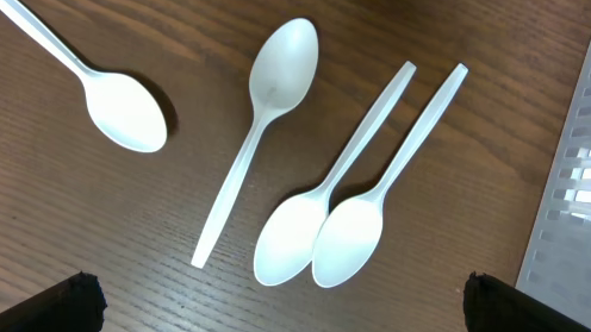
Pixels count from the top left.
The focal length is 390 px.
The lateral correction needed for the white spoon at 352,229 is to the right.
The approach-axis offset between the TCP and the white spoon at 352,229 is 0.13m.
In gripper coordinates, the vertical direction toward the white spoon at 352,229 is down.
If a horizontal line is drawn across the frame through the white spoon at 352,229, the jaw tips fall below it.
